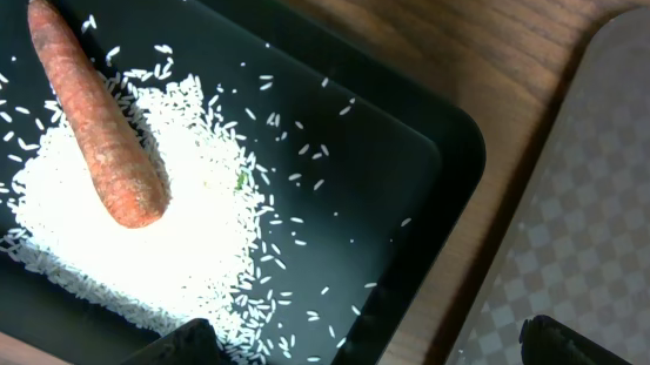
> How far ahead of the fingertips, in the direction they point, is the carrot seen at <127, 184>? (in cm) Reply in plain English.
Looking down the gripper's axis, the fingertips are behind the carrot by 9.1 centimetres.
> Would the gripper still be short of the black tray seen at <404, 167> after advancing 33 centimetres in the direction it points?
No
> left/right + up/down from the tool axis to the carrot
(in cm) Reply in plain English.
You point straight at the carrot after moving 11.1 centimetres left and 0.2 centimetres up.
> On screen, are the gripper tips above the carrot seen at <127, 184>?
No.
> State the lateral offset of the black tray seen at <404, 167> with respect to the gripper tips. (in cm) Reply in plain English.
To be in line with the black tray seen at <404, 167>, the fingertips should slide 2.2 centimetres right.
